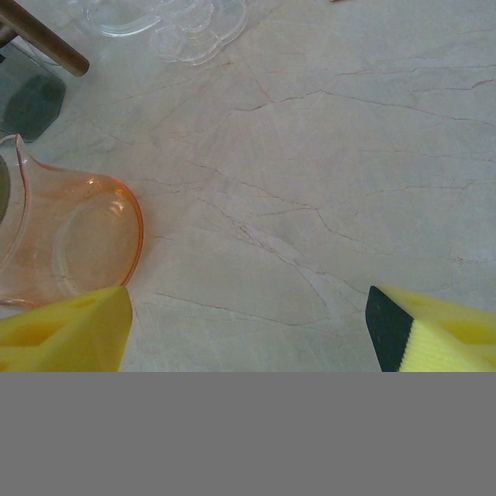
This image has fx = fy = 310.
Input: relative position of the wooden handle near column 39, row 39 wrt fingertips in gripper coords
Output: 6.8 inches left, then 2.8 inches up, then 8.3 inches forward.
